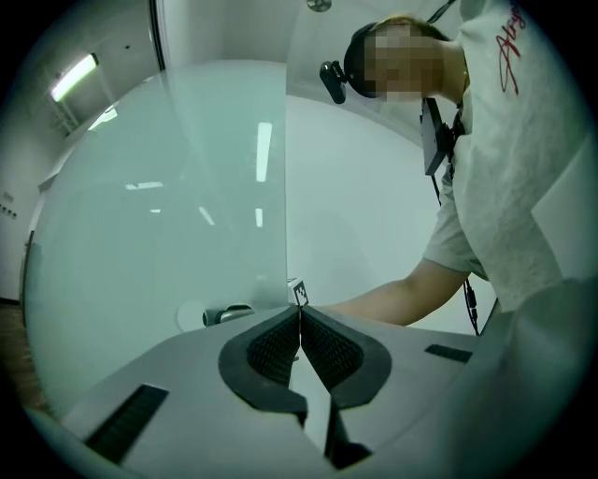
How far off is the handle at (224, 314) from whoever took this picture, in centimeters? ~14.8 centimeters.
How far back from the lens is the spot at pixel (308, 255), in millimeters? ~510 millimeters.
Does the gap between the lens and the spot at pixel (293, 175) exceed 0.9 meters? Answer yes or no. No.
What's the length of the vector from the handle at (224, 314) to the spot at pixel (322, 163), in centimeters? ~71.2 centimeters.
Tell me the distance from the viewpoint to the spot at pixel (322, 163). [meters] ~0.645 meters.
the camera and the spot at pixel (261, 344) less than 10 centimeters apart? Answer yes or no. Yes.
